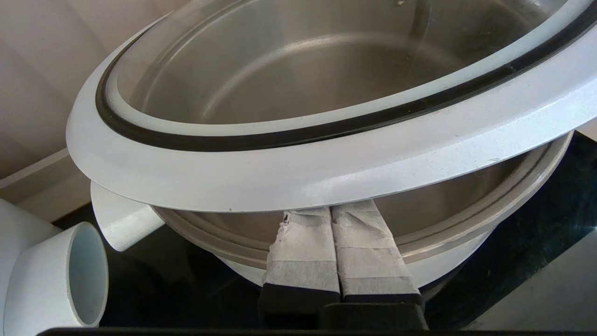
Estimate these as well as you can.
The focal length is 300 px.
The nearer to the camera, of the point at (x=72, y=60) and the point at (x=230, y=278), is the point at (x=230, y=278).
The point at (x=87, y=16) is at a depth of 32 cm.
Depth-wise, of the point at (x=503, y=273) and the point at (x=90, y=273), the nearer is the point at (x=90, y=273).
